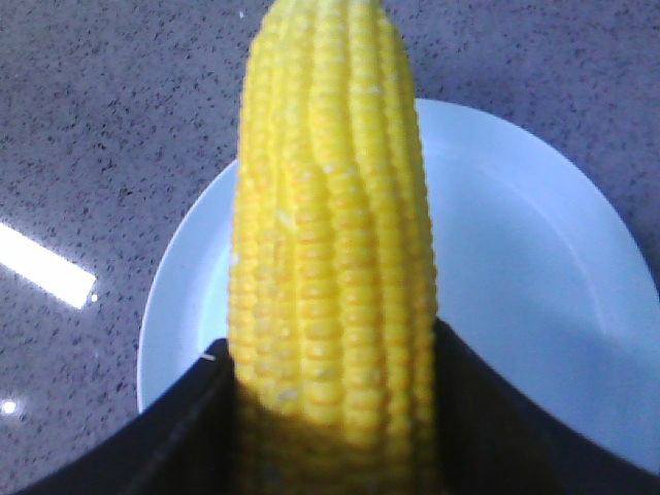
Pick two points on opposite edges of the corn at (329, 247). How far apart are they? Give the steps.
Real size ≈ 4.1 cm
Edge pixels: (233, 249), (433, 246)
Size in the image = √((433 - 233)² + (249 - 246)²) = 200 px
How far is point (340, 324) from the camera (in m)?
0.09
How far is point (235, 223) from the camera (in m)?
0.11
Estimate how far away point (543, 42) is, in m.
0.21
